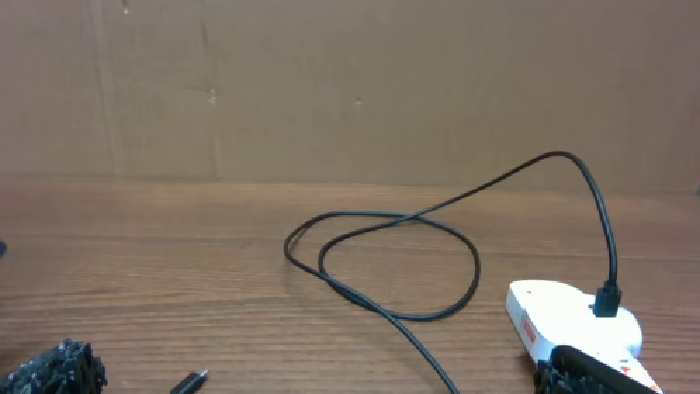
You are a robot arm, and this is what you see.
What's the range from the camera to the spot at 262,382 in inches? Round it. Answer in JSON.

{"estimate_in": 12}

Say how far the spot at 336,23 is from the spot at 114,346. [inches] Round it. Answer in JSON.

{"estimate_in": 17}

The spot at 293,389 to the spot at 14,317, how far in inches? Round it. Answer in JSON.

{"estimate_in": 10}

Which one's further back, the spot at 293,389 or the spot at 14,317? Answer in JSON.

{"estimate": "spot at 14,317"}

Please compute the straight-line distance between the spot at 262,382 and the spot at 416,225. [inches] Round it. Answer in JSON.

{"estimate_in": 11}

